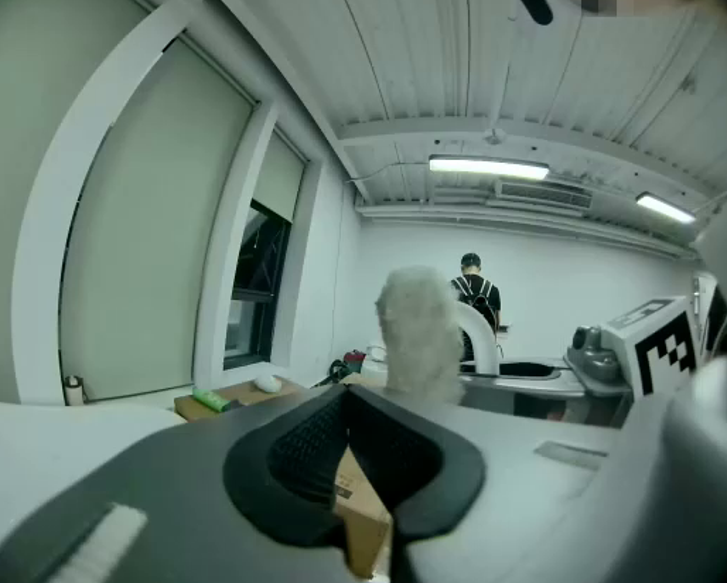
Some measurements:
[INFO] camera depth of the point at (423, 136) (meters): 1.66
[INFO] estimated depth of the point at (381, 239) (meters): 3.35
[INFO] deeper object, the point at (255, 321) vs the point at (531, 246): point at (531, 246)
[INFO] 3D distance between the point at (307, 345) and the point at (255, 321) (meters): 0.61
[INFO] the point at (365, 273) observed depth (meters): 3.34
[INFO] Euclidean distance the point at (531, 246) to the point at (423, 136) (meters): 2.50
